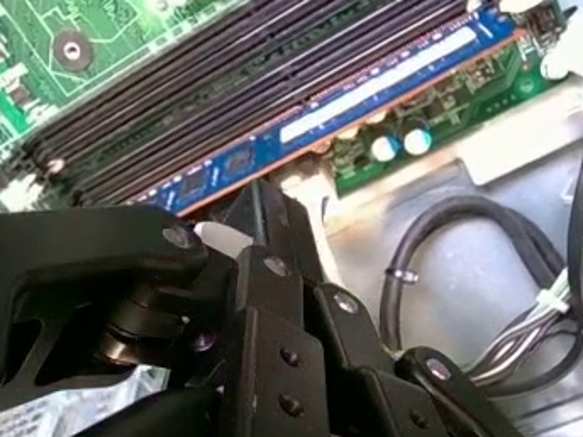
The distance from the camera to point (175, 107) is 0.200 m.
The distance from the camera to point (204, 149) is 0.205 m.
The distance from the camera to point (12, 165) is 0.194 m.
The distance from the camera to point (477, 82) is 0.202 m.
